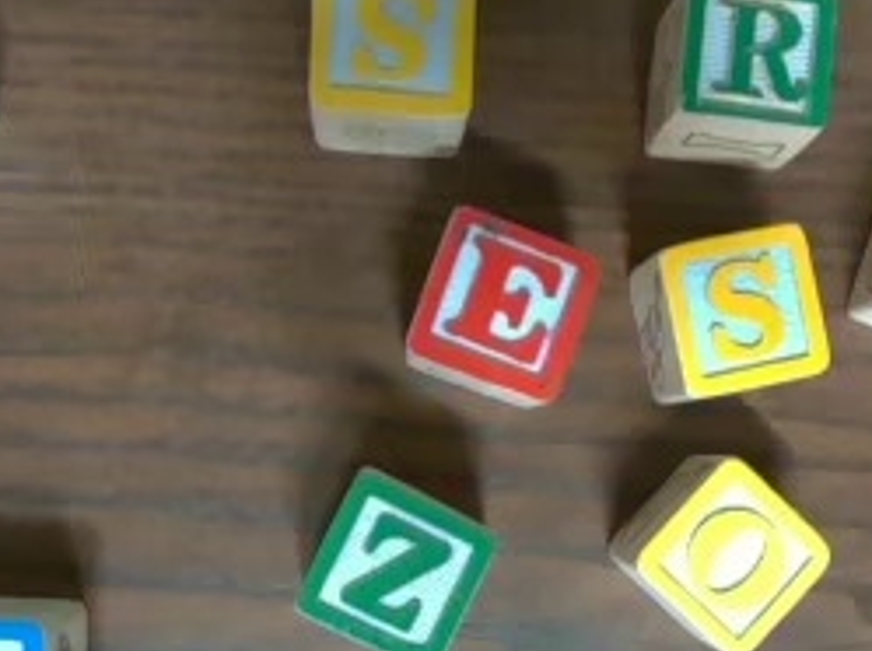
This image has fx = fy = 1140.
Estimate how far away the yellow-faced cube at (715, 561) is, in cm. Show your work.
Physical size ≈ 3.1 cm
Edge pixels: (667, 610), (778, 499)
Size in pixels = √((778 − 667)² + (610 − 499)²) = 157 px
Distance from the camera = focal length × physical size ÷ size in pixels = 1140 × 3.1 ÷ 157 = 22.5 cm
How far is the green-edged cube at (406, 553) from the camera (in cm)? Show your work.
Physical size ≈ 3.0 cm
Edge pixels: (362, 641), (433, 501)
Size in pixels = √((433 − 362)² + (641 − 501)²) = 157 px
Distance from the camera = focal length × physical size ÷ size in pixels = 1140 × 3.0 ÷ 157 = 21.8 cm
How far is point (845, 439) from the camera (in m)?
0.256
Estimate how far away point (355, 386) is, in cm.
24.2
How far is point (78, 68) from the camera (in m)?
0.233
